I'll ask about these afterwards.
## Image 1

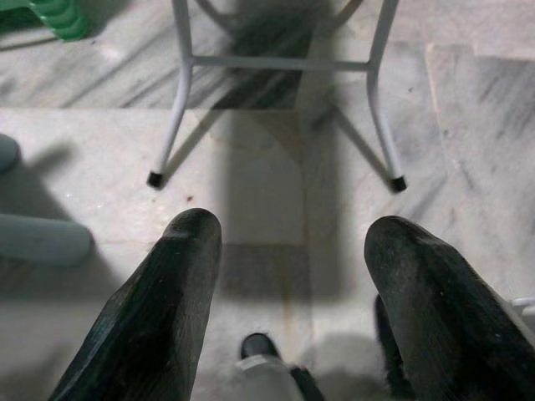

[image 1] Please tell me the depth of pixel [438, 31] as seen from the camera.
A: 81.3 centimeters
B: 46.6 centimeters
A
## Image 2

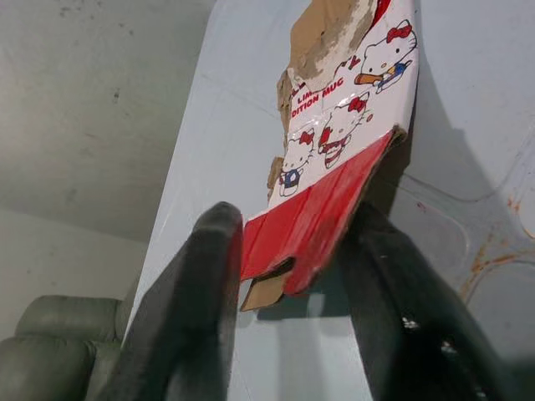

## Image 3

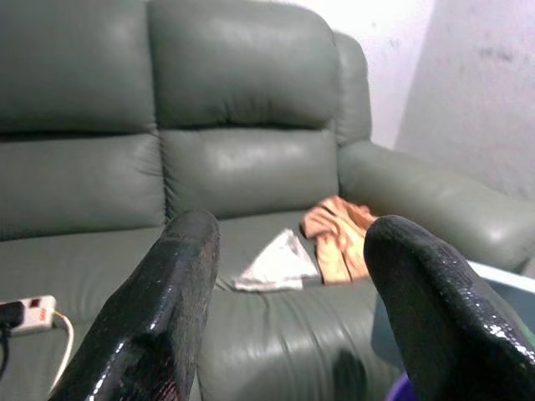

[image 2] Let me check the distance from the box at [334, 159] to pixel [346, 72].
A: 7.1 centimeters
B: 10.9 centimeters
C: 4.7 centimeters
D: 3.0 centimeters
C
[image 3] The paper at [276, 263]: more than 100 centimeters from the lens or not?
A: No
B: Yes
A
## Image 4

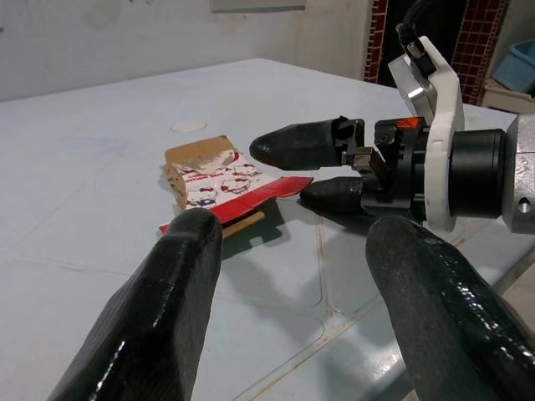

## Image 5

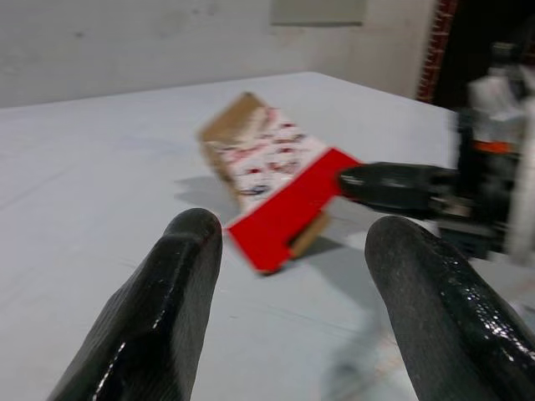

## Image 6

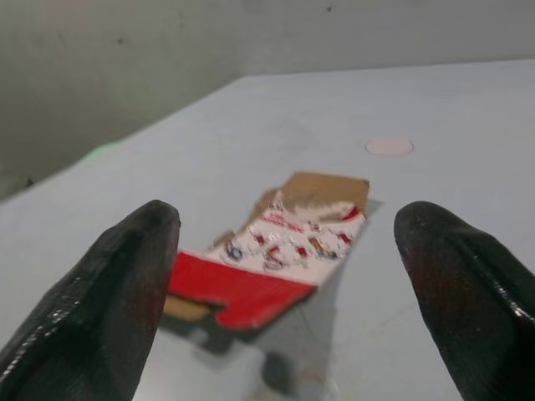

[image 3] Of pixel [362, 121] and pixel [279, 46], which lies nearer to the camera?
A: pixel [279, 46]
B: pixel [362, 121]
A
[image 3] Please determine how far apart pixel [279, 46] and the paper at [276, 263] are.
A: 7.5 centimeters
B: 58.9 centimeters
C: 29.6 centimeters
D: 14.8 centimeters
B
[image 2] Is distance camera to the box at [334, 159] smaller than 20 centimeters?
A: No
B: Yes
B
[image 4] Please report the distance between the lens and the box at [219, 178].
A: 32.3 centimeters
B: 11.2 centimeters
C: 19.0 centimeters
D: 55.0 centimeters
A
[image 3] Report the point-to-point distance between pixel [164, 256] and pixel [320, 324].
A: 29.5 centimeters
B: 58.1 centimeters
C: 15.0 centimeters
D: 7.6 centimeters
B
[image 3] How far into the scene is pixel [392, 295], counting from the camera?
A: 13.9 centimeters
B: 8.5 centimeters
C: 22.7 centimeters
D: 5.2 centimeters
B
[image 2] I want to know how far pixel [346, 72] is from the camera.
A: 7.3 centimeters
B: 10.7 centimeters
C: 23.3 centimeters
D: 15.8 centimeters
D
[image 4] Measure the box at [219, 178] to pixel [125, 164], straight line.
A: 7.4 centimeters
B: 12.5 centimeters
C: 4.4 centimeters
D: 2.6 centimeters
B
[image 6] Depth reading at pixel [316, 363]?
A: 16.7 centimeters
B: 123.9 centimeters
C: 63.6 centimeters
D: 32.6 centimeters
A
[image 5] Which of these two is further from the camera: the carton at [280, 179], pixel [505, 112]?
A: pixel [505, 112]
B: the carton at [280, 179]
B
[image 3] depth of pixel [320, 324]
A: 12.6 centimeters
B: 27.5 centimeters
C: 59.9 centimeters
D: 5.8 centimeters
C
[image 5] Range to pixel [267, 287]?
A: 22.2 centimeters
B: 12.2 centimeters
A
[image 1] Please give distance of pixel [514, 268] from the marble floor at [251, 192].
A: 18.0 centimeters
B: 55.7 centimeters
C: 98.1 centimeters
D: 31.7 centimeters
B
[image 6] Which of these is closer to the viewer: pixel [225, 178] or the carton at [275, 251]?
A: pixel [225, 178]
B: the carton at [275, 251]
B
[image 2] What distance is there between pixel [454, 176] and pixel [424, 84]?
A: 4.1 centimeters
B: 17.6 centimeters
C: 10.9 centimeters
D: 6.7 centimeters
A
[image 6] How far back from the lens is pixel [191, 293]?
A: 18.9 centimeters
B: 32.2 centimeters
A
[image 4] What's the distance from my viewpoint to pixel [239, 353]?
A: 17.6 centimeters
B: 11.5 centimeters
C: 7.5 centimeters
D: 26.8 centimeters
A
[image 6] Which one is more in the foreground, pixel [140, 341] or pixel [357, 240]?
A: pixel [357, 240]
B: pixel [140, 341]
B
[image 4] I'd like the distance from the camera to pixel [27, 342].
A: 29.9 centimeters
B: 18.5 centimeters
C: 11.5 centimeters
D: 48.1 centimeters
B
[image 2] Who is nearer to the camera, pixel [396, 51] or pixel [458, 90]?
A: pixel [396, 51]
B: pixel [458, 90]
B
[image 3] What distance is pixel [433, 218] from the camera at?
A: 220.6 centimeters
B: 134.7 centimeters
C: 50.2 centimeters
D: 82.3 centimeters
D
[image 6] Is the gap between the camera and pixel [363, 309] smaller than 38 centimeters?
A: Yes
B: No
A
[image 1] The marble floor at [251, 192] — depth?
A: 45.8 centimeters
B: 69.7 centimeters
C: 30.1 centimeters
B
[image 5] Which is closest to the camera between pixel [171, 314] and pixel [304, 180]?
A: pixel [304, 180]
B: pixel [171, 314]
B
